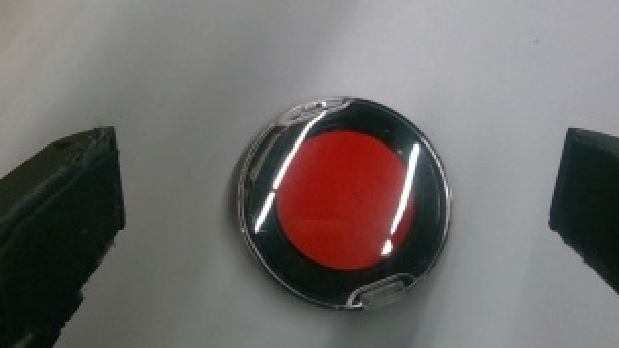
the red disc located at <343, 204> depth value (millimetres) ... 132
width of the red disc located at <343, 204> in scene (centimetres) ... 4.0
